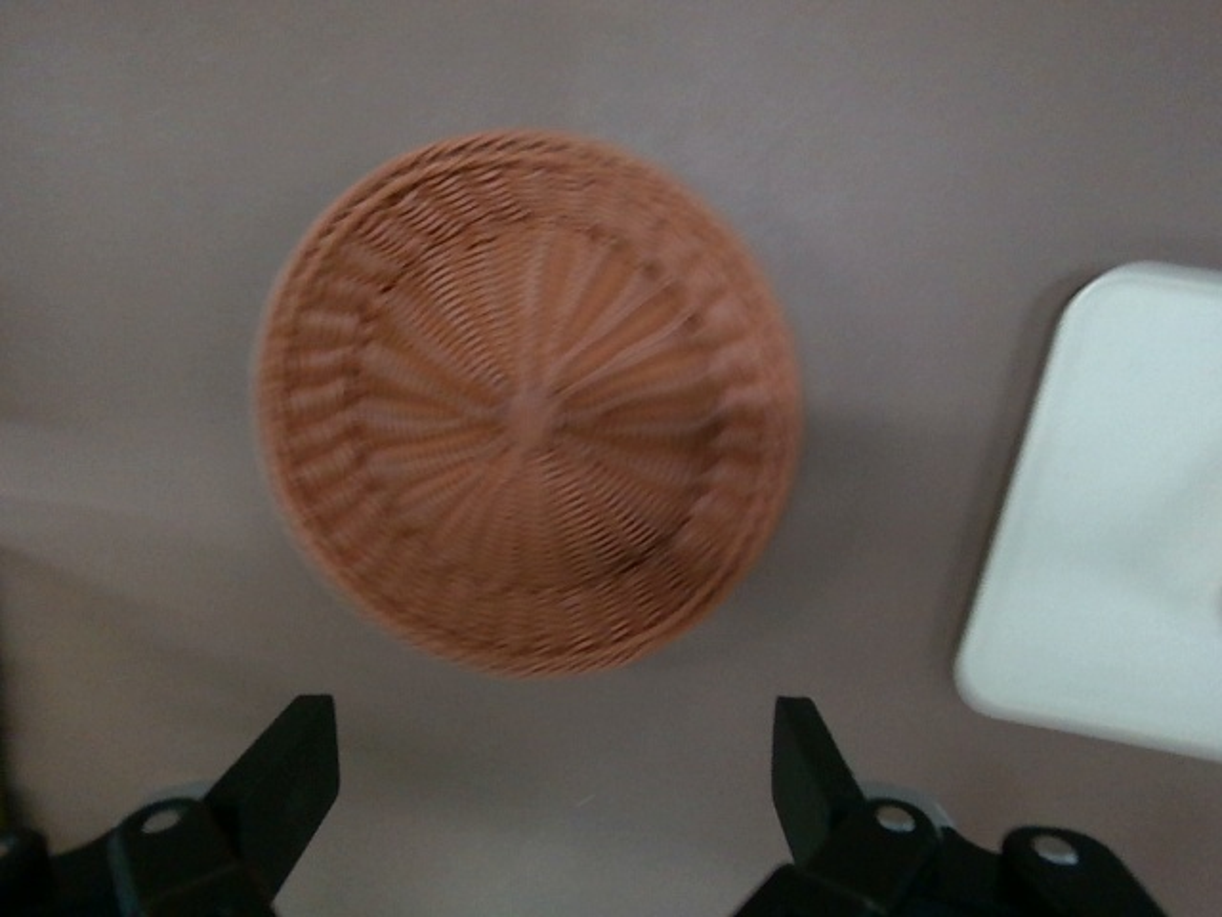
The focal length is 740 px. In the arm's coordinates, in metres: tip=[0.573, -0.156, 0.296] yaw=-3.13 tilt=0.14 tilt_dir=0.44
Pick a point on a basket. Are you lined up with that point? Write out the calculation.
Basket: at (527, 383)
Spot straight below the gripper: (654, 450)
Offset right in the picture ≈ -0.074 m
Offset up in the picture ≈ 0.040 m
Picture right, in the arm's axes = (cos(yaw), sin(yaw)) = (cos(-3.13), sin(-3.13)) = (-1.000, -0.012)
Picture up, in the arm's axes = (-sin(yaw), cos(yaw)) = (0.012, -1.000)
Move = offset right · picture right + offset up · picture up = -0.074 · (-1.000, -0.012) + 0.040 · (0.012, -1.000) = (0.074, -0.039) m
Goal = tip + move = (0.573, -0.156) + (0.074, -0.039) = (0.647, -0.195) m
Length of the move = √(0.074² + (-0.039)²) = 0.084 m
Lined up (within 0.02 m)? 0.084 ≥ 0.02, so no
